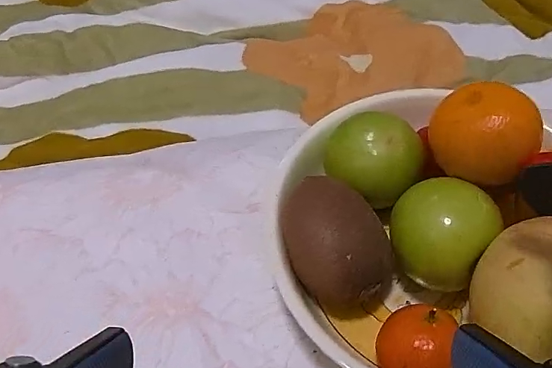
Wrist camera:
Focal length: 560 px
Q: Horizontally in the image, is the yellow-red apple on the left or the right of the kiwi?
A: right
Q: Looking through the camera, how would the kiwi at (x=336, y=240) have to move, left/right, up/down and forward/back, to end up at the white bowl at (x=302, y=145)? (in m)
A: 0.014 m left, 0.048 m up, 0.045 m forward
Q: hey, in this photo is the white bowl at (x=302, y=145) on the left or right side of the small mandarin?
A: left
